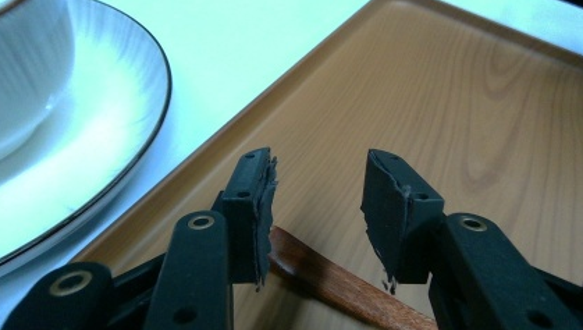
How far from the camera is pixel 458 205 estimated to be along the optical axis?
6.02 inches

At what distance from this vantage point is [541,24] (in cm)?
33.1

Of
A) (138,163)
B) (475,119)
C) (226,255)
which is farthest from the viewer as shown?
(475,119)

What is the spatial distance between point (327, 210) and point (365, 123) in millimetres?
68

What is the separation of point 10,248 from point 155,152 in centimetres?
6.3

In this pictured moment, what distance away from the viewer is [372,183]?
0.305 ft

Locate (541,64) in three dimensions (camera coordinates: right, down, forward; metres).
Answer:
(0.223, -0.089, 0.267)

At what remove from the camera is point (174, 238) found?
0.064 metres

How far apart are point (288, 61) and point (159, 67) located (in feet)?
0.316

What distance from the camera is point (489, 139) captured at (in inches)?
7.47

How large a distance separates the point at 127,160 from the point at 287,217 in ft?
0.241

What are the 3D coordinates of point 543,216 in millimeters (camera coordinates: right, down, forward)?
(132, 27, 157)

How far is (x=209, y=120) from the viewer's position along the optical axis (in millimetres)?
166

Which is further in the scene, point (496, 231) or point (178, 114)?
point (178, 114)

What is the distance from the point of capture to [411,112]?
0.195m

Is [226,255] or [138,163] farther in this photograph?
[138,163]

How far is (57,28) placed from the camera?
0.339 ft

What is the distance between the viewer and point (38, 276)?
10.5 centimetres

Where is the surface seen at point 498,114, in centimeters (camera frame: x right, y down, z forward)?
(14.4, -3.5, 20.9)

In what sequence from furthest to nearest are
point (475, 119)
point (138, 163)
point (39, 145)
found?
point (475, 119) > point (39, 145) > point (138, 163)

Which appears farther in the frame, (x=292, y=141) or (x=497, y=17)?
(x=497, y=17)

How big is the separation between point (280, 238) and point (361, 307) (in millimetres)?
39

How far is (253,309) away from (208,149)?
2.80 inches
